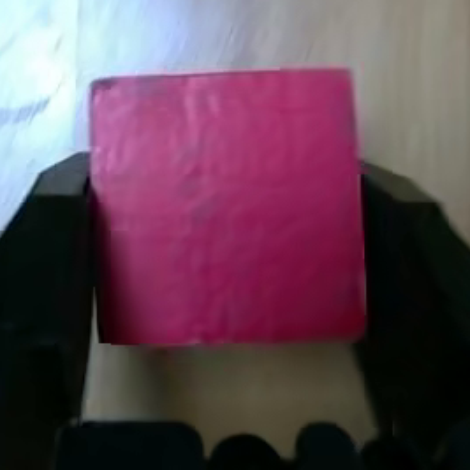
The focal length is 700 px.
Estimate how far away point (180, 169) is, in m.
0.106
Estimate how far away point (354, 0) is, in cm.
14.6
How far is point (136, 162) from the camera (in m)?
0.106
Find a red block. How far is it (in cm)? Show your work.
Location: (226, 205)
Endpoints: (226, 72), (232, 343)
Apparent size = √((232 - 226)² + (343 - 72)²) = 271 px
Actual size ≈ 4.1 cm
Depth = focal length × actual size / apparent size = 700 × 4.1 / 271 = 10.6 cm
